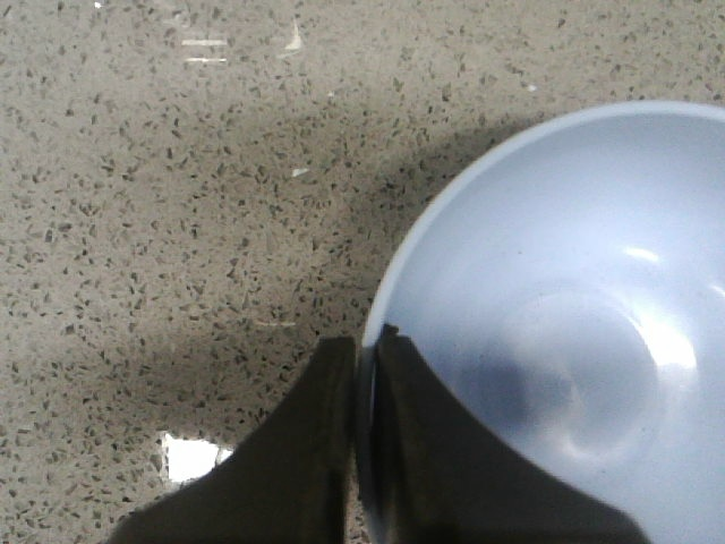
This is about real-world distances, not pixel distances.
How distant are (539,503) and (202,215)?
0.432 feet

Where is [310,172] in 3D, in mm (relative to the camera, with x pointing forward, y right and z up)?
(172, -16, 23)

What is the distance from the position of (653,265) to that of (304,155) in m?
0.11

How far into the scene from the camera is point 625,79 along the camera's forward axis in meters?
0.18

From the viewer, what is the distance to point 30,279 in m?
0.16

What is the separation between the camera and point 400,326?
137 millimetres

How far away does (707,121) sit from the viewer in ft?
0.41

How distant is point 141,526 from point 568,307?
0.14 meters

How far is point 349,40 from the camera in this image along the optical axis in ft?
0.58

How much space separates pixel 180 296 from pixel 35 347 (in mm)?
43

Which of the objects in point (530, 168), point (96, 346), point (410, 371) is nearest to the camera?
point (410, 371)

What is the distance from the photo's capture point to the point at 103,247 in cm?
16.6

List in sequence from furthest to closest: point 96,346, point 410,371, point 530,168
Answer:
point 96,346 > point 530,168 > point 410,371

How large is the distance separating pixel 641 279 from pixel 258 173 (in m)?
0.12

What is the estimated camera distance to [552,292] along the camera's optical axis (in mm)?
171

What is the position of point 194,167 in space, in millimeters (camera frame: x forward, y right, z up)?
(170, -52, 24)

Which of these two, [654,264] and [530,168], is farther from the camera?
[654,264]

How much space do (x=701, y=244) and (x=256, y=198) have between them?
0.13m

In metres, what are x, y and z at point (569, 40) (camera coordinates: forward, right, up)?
(0.181, 0.066, 0.067)

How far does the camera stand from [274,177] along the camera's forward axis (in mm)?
171

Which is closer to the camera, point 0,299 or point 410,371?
point 410,371

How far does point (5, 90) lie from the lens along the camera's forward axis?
0.17 metres
